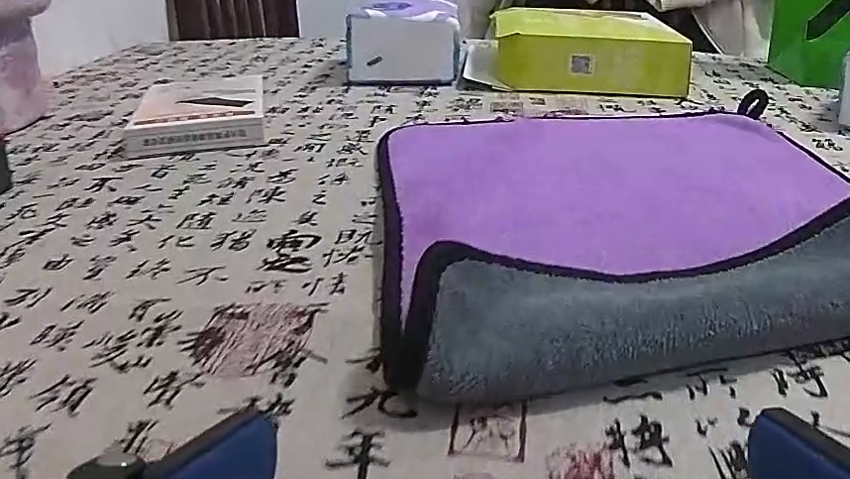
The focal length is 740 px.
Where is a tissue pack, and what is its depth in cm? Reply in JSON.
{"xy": [394, 39], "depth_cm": 62.7}
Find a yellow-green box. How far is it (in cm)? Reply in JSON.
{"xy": [586, 53], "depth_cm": 62.2}
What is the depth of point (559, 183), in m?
0.406
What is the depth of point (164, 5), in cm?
97.2
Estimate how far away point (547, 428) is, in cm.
22.4
